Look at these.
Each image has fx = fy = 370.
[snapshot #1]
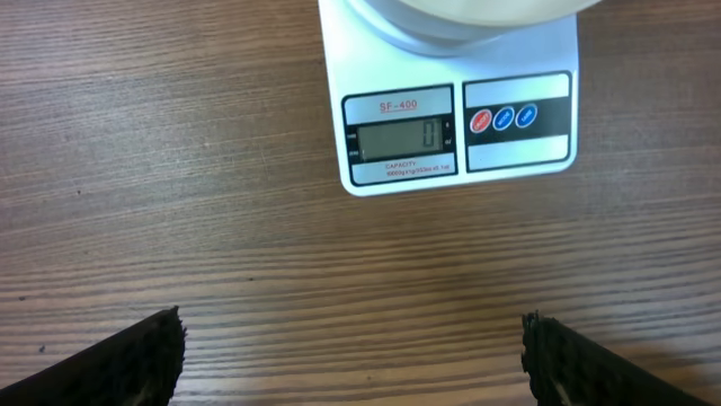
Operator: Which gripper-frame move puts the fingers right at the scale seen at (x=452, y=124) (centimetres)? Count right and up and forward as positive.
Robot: (6, 2, 15)
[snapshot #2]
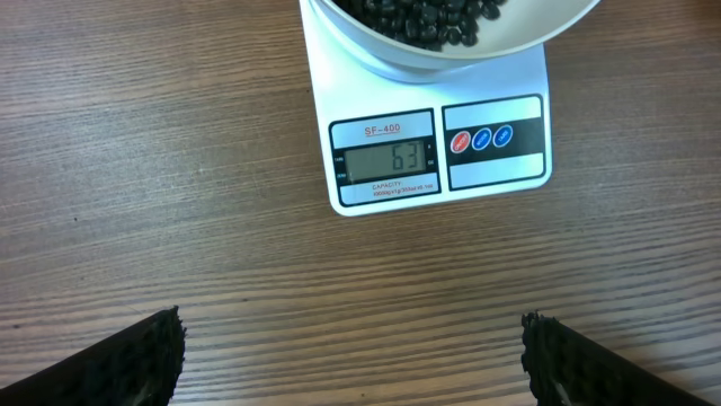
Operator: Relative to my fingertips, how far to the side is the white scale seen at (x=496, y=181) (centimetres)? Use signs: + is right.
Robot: 9
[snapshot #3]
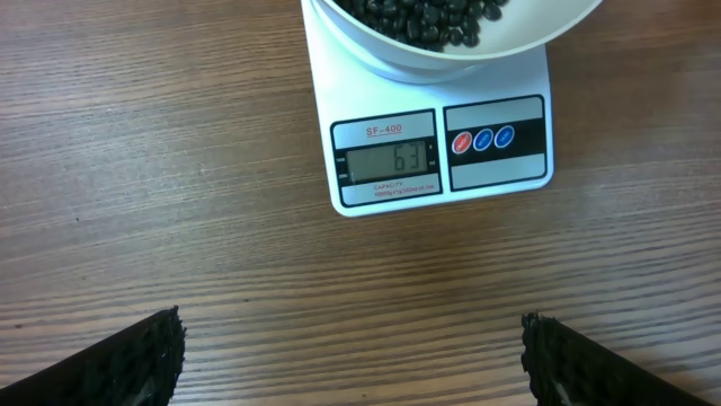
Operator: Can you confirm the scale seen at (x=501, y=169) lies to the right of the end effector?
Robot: yes
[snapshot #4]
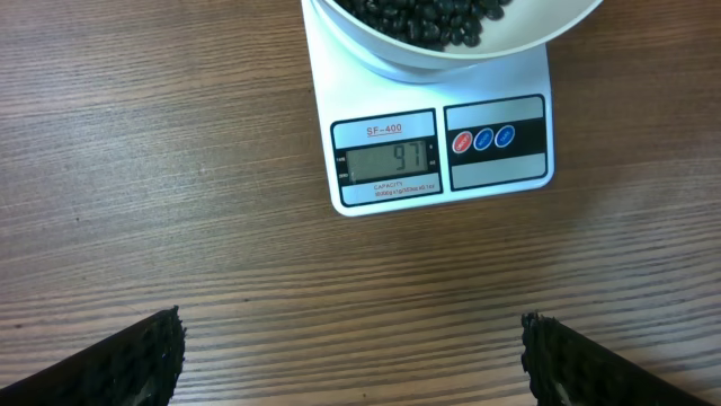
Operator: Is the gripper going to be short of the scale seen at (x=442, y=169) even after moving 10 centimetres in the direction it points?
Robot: yes
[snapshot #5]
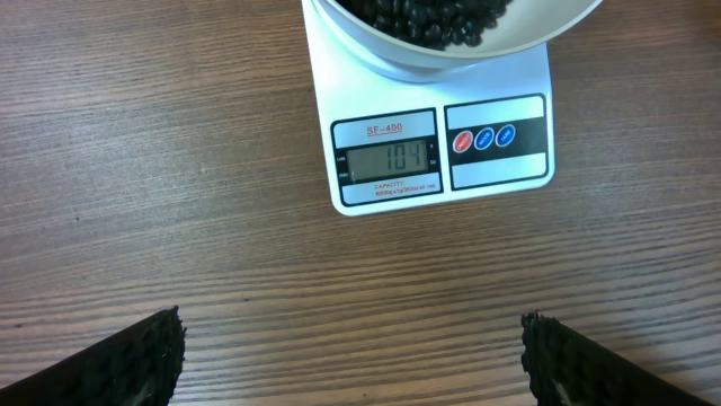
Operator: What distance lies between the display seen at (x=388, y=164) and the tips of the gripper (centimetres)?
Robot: 16
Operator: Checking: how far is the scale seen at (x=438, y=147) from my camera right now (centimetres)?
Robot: 24
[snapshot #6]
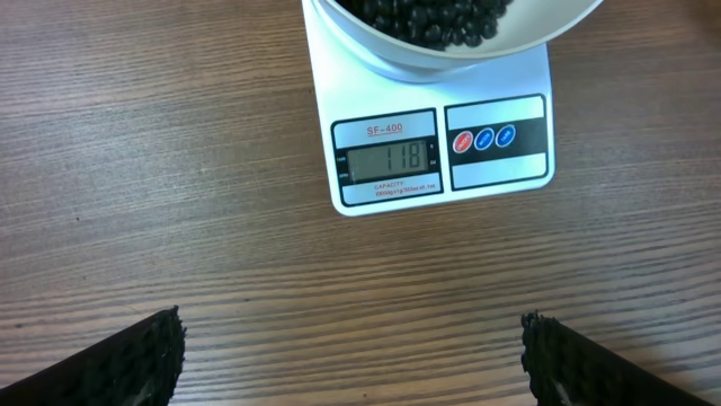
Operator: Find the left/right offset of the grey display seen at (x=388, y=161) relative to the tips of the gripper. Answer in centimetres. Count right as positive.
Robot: 2
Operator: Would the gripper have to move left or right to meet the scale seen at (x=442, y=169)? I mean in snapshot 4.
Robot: right
